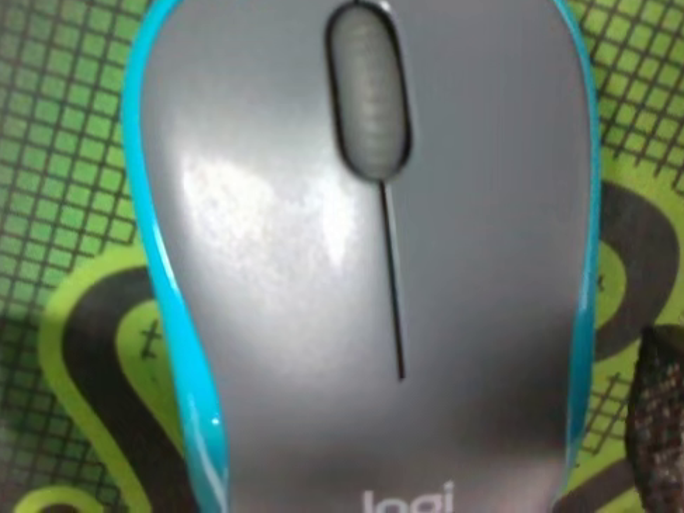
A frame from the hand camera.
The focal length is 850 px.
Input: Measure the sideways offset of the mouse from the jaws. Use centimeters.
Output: 0.7 to the right
